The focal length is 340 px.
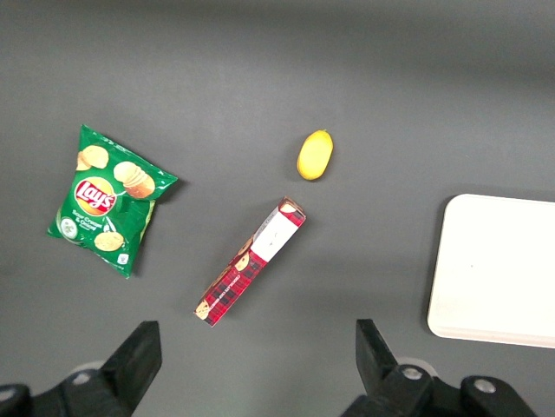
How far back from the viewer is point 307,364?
2.115ft

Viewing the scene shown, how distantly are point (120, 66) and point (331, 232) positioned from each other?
46.5cm

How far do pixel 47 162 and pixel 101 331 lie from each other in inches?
12.84

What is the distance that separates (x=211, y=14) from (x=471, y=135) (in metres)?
0.488

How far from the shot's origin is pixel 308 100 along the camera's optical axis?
1.884 feet

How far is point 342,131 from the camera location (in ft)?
1.907

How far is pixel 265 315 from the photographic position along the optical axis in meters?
0.632

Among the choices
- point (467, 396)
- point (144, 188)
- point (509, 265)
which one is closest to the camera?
point (467, 396)

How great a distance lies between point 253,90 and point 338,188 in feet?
0.731

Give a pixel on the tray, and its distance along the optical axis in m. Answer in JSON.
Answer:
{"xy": [499, 269], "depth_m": 0.609}

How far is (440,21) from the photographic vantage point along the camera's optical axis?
21.80 inches

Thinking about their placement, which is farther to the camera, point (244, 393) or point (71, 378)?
point (244, 393)

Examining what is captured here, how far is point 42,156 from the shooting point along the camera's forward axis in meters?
0.593

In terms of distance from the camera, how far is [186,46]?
0.564m

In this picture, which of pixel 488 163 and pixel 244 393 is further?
pixel 244 393

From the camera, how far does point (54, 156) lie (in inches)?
23.34

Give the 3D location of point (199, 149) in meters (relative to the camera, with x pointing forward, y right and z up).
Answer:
(0.590, -0.140, 0.111)

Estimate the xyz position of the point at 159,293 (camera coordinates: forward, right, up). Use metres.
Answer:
(0.627, -0.226, -0.149)
